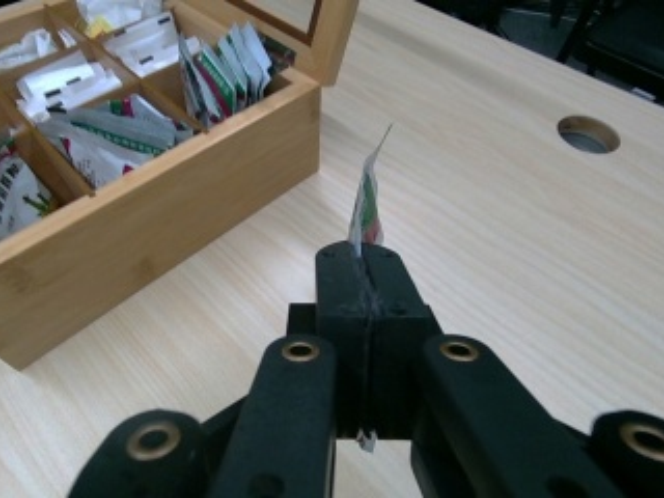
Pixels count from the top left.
Prompt: Work out which of pixel (111, 77) and pixel (131, 357) is closer to the camera.
Response: pixel (131, 357)

Prompt: Is the tea box @ (113, 237) more than 58 centimetres from where the picture was taken? (yes/no)
Response: no

Prompt: Not the pixel distance, the real one: how far is pixel (111, 77) from the tea box @ (113, 237)? (in cm)
Response: 13.5

Prompt: Work out how far pixel (569, 384) is from the camera's viewpoint. (in cm)
Response: 24.9

Prompt: what is distance between pixel (5, 200) and pixel (569, 384)
(in cm)
Response: 32.0

Prompt: Figure out whether pixel (256, 409) or pixel (658, 310) is nearer the camera.
Response: pixel (256, 409)

Prompt: Say the depth of pixel (5, 200). (in cm)
Response: 23.2

Prompt: What's the camera's distance to pixel (341, 328)? (in cm)
Response: 7.9

